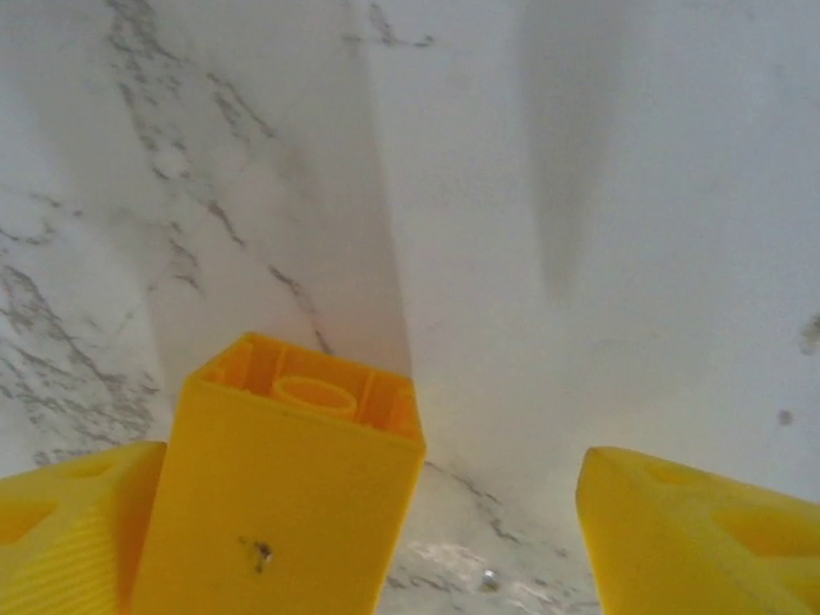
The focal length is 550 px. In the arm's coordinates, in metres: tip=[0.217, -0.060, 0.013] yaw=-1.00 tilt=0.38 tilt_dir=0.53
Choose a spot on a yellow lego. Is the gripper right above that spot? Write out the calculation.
Yellow lego: at (283, 506)
Spot straight below the gripper: (377, 473)
Gap right in the picture ≈ -0.012 m
Gap up in the picture ≈ 0.008 m, after correcting for the viewing angle (in raw pixels, the point is below the landing spot)
Picture right, in the arm's axes = (cos(yaw), sin(yaw)) = (cos(-1.00), sin(-1.00)) = (0.540, -0.841)
Picture up, in the arm's axes = (-sin(yaw), cos(yaw)) = (0.841, 0.540)
Move = gap right × picture right + gap up × picture up = -0.012 × (0.540, -0.841) + 0.008 × (0.841, 0.540) = (0.000, 0.014) m
Goal = tip + move = (0.217, -0.060) + (0.000, 0.014) = (0.217, -0.046) m
Length of the move = √(0.000² + 0.014²) = 0.014 m
Lined up (within 0.02 m)? 0.014 < 0.02, so yes
